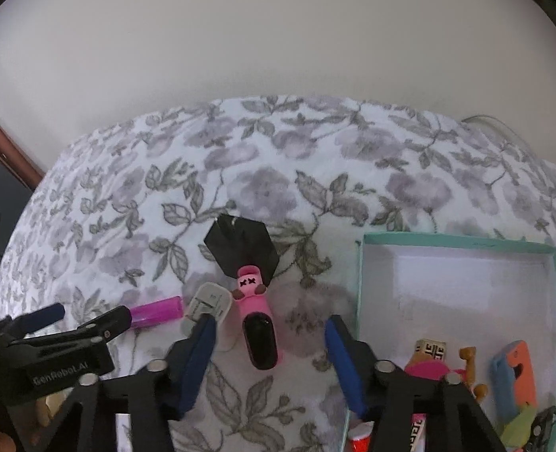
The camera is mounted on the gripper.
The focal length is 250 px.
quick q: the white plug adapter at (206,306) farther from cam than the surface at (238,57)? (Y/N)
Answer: N
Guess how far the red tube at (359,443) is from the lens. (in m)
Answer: 0.10 m
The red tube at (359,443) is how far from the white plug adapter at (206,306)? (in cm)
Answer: 13 cm
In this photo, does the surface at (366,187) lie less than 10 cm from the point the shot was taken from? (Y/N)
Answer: N
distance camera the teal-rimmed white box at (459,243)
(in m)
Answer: 0.16 m
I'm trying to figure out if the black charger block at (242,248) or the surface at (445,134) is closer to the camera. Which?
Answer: the black charger block at (242,248)
